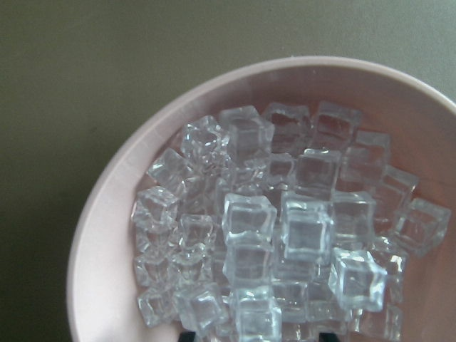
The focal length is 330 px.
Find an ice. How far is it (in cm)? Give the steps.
Location: (420, 227)
Endpoints: (410, 252), (430, 202)
Size in pixels = √((430 - 410)² + (252 - 202)²) = 54 px
Real size ≈ 3.0 cm
Distance = focal length × real size / size in pixels = 330 × 3.0 / 54 = 18.3 cm
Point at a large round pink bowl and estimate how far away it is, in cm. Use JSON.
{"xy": [402, 107], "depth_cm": 15.0}
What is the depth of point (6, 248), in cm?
22.8
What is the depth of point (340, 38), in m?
0.22
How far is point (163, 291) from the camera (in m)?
0.19
